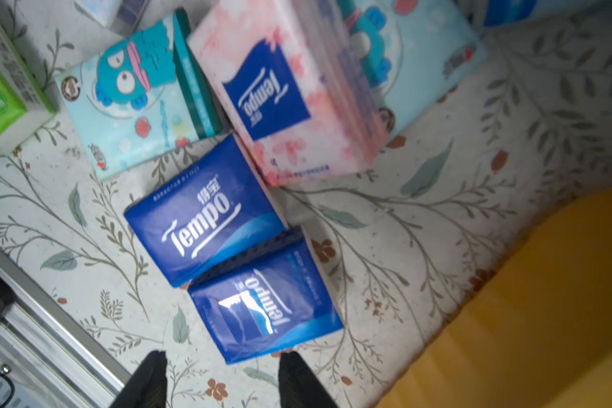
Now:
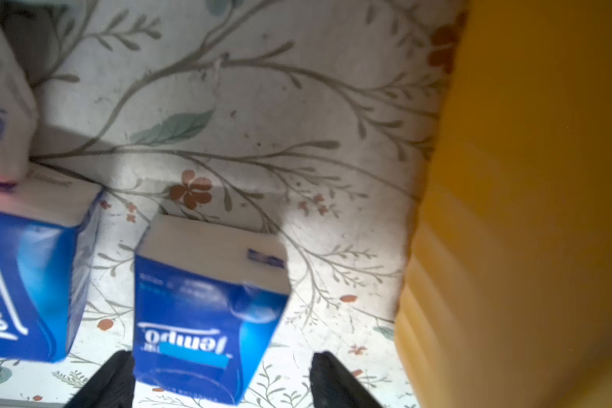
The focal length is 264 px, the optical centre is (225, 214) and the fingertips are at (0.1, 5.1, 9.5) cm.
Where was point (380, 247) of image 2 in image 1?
[387, 358]
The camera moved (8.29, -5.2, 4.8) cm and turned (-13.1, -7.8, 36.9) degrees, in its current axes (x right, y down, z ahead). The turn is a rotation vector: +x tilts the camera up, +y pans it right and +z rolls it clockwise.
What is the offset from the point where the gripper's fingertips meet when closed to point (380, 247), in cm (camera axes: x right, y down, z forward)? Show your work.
Same point in image 1: (387, 358)
Lens distortion: small
With the camera's turn undone = (387, 358) rotated by (13.1, 7.8, -36.9) degrees = (471, 162)
Shift in x = 471 - 380 = 91 px
Pixels from centre = 471 - 225 = 246 px
Depth = (focal length * move right - pixels from centre * move ahead) / shift = (264 * 8.29 - 246 * 4.8) / 91 = (2188.56 - 1180.8) / 91 = 1007.76 / 91 = 11.1 cm
Right of the camera = (x - centre x) * depth / focal length = (380 - 225) * 11.1 / 264 = 6.5 cm
Down from the camera = (y - centre y) * depth / focal length = (247 - 214) * 11.1 / 264 = 1.4 cm
Offset = (right, down, depth) - fingertips = (6.5, 1.4, 11.1) - (0.1, 5.1, 9.5) = (6.4, -3.7, 1.6) cm
Between the fingers? no
